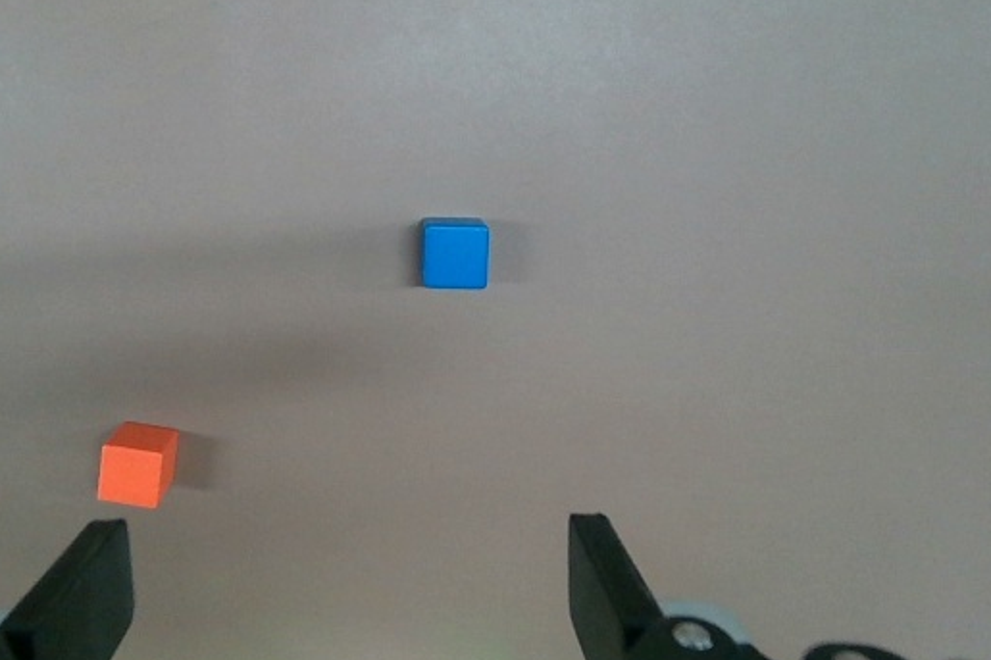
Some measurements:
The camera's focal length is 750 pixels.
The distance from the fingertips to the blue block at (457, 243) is 41.5cm.
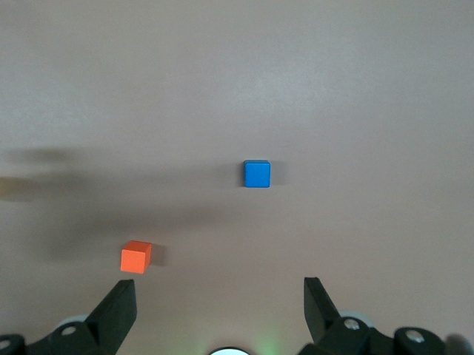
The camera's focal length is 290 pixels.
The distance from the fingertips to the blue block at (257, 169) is 41.0cm.
